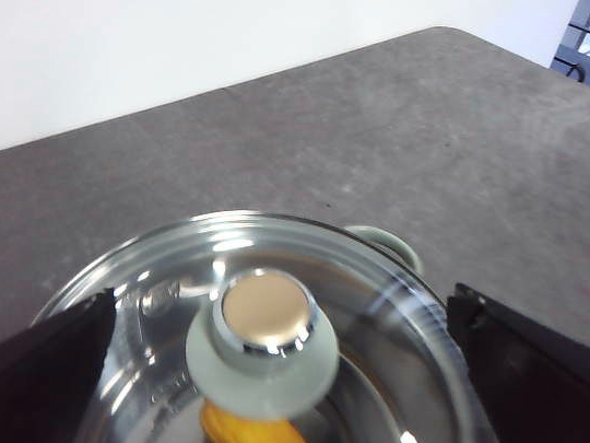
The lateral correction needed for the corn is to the left.
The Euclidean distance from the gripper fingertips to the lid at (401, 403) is 9 in.
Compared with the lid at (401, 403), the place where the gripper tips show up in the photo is higher.
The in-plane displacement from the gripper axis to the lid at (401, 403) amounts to 3 in right and 7 in down.
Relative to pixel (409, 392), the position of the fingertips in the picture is higher.
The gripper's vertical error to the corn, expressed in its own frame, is 6 in down.
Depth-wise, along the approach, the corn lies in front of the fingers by 4 in.
